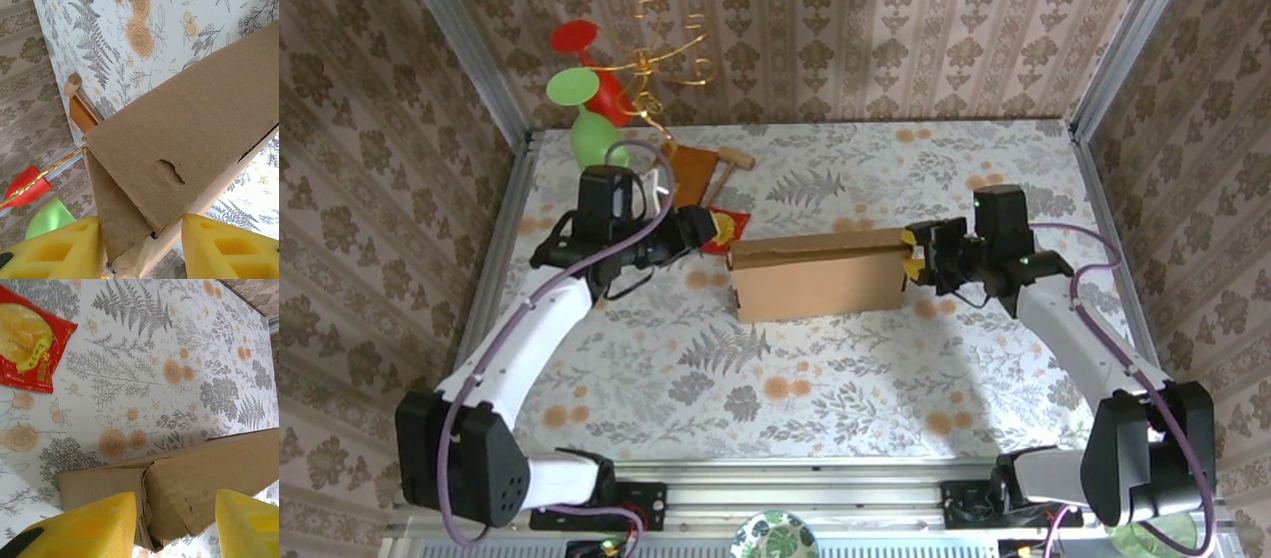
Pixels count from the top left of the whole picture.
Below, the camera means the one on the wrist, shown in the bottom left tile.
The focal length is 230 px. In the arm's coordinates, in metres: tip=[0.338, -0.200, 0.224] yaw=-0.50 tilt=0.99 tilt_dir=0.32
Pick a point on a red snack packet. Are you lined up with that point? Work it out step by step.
Red snack packet: pixel (25, 334)
Where the gripper would land if lowered straight down: (35, 482)
Gap right in the picture ≈ -0.029 m
Gap up in the picture ≈ 0.151 m
Picture right, in the arm's axes = (cos(yaw), sin(yaw)) = (cos(-0.50), sin(-0.50)) = (0.878, -0.479)
Picture up, in the arm's axes = (-sin(yaw), cos(yaw)) = (0.479, 0.878)
Move = gap right × picture right + gap up × picture up = -0.029 × (0.878, -0.479) + 0.151 × (0.479, 0.878) = (0.047, 0.146) m
Goal = tip + move = (0.338, -0.200) + (0.047, 0.146) = (0.385, -0.054) m
Length of the move = √(0.047² + 0.146²) = 0.153 m
Lined up (within 0.02 m)? 0.153 ≥ 0.02, so no
